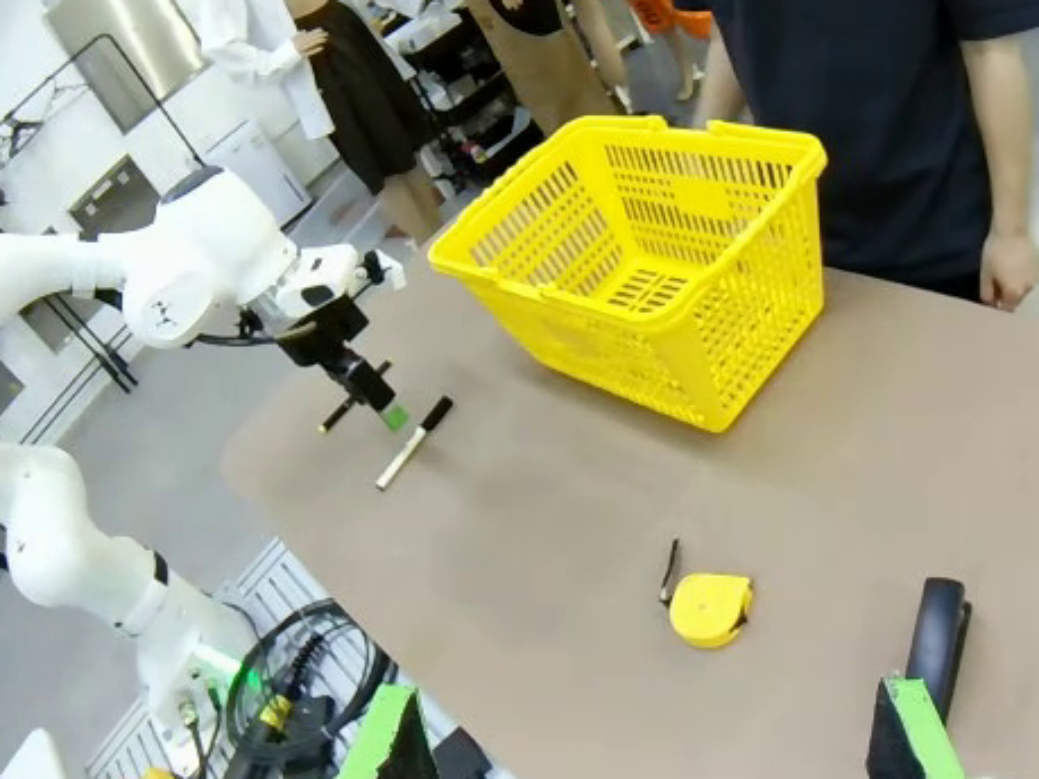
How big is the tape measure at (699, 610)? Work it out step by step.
Actual size ≈ 6.1 cm
Edge pixels: (670, 609), (745, 614)
Size in the image = sqrt((745 - 670)^2 + (614 - 609)^2) = 75 px
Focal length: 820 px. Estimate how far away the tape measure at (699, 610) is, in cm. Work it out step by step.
Depth = focal length * actual size / size in the image = 820 * 6.1 / 75 = 66.7 cm
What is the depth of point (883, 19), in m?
0.77
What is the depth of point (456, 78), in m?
3.06
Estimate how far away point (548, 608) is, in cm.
71.8
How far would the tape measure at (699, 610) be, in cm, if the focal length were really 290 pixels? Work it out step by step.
Depth = focal length * actual size / size in the image = 290 * 6.1 / 75 = 23.6 cm
